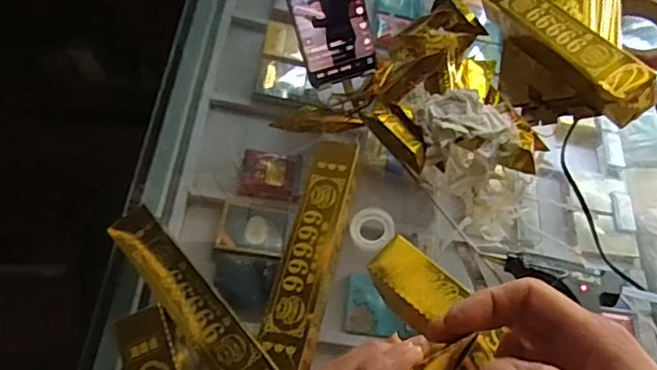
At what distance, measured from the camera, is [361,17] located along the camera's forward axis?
56.3cm

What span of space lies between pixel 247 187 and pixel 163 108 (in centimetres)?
13.1

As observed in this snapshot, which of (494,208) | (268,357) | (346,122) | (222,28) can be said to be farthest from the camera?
(222,28)

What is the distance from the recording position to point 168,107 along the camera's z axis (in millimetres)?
650

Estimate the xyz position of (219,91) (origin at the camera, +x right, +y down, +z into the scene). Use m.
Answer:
(-0.128, -0.110, 0.685)

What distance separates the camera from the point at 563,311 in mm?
242

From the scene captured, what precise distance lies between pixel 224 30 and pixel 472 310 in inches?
21.93

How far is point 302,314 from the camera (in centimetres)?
47.0

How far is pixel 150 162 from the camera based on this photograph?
62.1cm

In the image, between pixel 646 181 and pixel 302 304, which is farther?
pixel 646 181

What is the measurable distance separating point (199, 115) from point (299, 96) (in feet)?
0.390

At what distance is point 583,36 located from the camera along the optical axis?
1.746 feet

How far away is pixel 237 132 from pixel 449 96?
0.254 metres

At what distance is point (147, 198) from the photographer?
0.594 meters

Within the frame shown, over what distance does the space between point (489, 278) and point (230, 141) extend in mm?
334

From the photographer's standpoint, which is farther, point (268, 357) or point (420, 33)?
point (420, 33)

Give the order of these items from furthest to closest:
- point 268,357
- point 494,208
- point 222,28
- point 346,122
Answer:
point 222,28, point 346,122, point 494,208, point 268,357

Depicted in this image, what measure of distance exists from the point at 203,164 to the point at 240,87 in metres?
0.111

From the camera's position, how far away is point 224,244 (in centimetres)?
59.6

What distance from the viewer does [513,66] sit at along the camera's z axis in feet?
1.993

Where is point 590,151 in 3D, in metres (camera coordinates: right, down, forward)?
(0.372, -0.048, 0.778)

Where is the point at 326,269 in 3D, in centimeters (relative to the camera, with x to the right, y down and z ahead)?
(-0.2, 7.5, 50.2)

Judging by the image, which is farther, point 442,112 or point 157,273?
point 442,112
